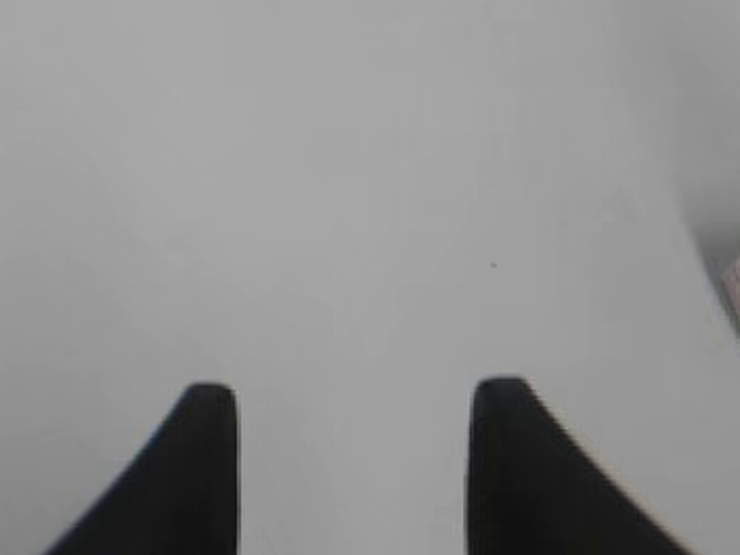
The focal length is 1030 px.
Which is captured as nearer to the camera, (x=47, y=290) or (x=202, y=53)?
(x=47, y=290)

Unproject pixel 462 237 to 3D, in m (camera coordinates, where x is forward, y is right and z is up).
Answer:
(0.442, 0.039, 0.017)

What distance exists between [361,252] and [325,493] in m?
0.11

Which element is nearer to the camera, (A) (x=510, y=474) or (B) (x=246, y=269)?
(A) (x=510, y=474)

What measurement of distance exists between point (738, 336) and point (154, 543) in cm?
37.8

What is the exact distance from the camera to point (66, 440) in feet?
1.22

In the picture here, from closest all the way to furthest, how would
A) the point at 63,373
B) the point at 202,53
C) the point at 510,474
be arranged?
the point at 510,474 → the point at 63,373 → the point at 202,53

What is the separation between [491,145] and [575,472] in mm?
388

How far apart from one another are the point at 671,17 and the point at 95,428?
366 mm

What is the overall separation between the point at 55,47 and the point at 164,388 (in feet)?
0.66

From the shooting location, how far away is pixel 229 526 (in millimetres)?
112

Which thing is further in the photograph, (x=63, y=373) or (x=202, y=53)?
(x=202, y=53)

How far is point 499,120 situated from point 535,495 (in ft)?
1.34

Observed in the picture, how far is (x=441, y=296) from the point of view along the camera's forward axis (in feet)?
1.39

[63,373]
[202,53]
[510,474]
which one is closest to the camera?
[510,474]

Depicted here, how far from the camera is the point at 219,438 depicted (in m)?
0.10

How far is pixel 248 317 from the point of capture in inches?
16.06

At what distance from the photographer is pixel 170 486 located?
9.5 cm

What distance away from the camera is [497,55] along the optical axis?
0.52m

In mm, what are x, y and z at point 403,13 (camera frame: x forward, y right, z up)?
(530, 18, 138)

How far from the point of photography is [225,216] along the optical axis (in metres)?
0.44

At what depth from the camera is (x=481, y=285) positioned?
0.43 m

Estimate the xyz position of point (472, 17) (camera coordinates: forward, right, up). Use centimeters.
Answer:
(53.2, 5.4, 13.6)
